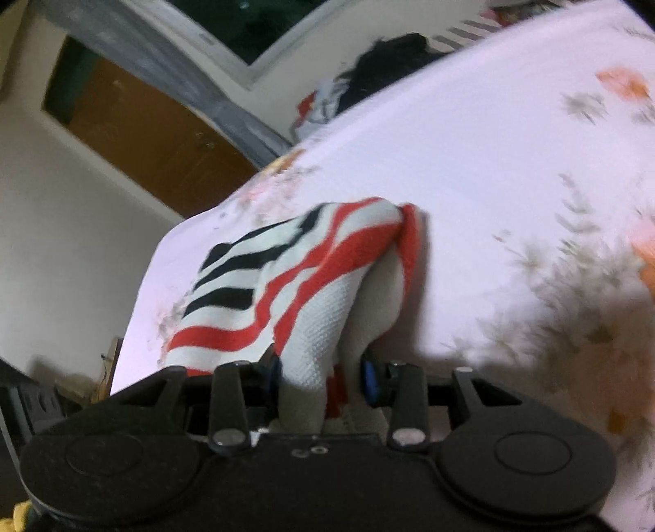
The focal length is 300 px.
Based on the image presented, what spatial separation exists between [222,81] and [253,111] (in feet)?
0.921

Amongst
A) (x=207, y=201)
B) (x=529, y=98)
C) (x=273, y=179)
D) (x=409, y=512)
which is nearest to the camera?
(x=409, y=512)

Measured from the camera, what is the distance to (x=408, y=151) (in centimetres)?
24.9

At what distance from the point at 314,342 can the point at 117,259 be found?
225.2 centimetres

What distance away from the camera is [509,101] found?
0.620 feet

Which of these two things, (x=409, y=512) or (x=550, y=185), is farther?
(x=550, y=185)

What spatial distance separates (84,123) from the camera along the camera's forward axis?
152.7 centimetres

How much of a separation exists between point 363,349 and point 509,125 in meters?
0.204

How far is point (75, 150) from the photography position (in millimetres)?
1669

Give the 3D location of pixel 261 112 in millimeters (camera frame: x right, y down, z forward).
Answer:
(-354, -995, 1597)

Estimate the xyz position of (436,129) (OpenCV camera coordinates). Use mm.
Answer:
(104, -135, 237)

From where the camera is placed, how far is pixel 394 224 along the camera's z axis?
0.524ft

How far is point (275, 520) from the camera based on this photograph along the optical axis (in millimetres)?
36

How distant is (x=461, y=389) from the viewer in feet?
0.246

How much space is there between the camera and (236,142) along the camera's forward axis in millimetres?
1618

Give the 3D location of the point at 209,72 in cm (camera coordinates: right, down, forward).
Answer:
(-65.5, -121.0, 139.2)

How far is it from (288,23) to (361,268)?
176.7 centimetres

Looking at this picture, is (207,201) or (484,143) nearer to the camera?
(484,143)

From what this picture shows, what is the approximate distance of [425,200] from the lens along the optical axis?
0.688 feet

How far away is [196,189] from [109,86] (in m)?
1.058

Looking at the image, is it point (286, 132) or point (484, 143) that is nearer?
point (484, 143)

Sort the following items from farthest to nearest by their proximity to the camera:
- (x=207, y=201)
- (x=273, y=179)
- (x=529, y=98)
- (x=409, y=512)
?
(x=207, y=201), (x=273, y=179), (x=529, y=98), (x=409, y=512)

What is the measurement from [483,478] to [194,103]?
6.192 feet
